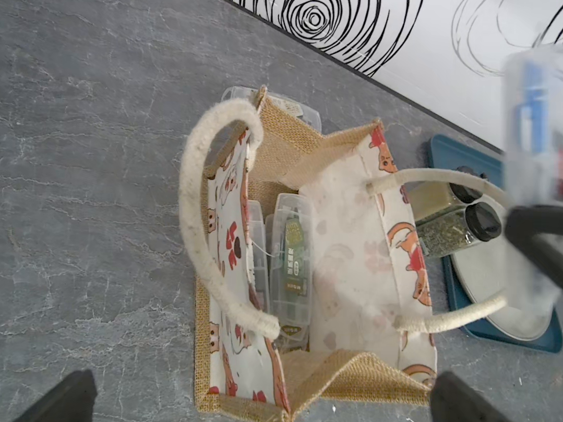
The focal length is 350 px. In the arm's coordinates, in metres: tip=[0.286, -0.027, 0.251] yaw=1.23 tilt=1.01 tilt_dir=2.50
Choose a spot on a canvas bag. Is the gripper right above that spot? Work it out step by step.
Canvas bag: pixel (368, 358)
Where the gripper would land: (139, 378)
Offset right in the picture ≈ 0.120 m
Offset up in the picture ≈ 0.011 m
Picture right, in the arm's axes = (cos(yaw), sin(yaw)) = (cos(1.23), sin(1.23)) = (0.334, 0.942)
Picture up, in the arm's axes = (-sin(yaw), cos(yaw)) = (-0.942, 0.334)
Move = offset right × picture right + offset up × picture up = 0.120 × (0.334, 0.942) + 0.011 × (-0.942, 0.334) = (0.030, 0.117) m
Target = tip + move = (0.286, -0.027) + (0.030, 0.117) = (0.316, 0.090) m
Distance to move = √(0.030² + 0.117²) = 0.121 m
Lined up (within 0.02 m)? 0.121 ≥ 0.02, so no
